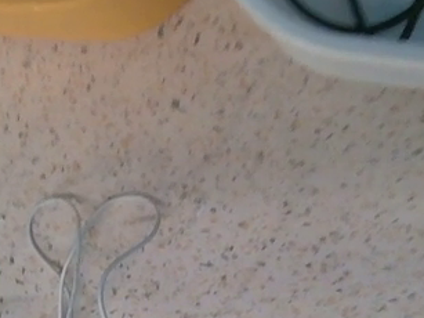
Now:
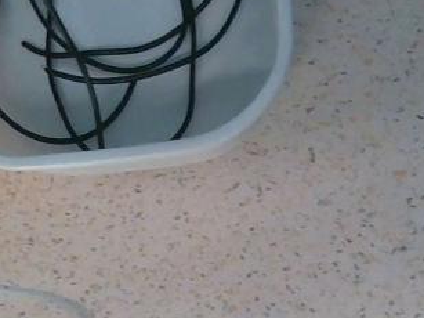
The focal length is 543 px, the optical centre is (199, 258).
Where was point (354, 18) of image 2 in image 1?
out of view
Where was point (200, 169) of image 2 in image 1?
out of view
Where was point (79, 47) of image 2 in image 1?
out of view
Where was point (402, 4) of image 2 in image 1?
out of view
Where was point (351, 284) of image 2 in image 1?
out of view
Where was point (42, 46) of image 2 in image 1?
out of view
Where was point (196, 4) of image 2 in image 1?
out of view
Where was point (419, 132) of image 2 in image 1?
out of view
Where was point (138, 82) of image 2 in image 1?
out of view
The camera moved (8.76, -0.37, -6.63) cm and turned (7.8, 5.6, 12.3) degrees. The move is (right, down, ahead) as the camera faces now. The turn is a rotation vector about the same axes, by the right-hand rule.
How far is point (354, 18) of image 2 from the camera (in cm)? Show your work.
Same point in image 1: out of view, so can't triangulate
Depth: about 28.3 cm
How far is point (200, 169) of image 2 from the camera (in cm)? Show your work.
Same point in image 1: out of view, so can't triangulate
Depth: about 28.5 cm
